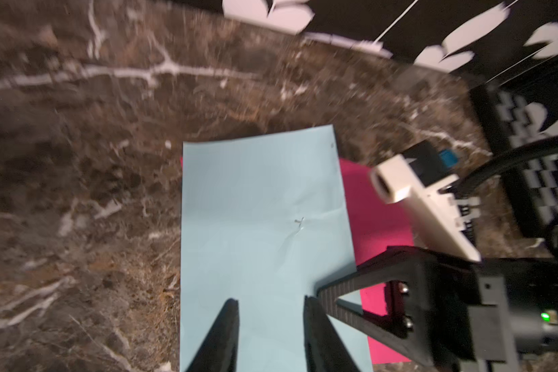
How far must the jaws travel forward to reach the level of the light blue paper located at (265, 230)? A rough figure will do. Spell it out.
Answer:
One hundred eight millimetres
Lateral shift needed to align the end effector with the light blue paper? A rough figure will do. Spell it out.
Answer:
Left by two millimetres
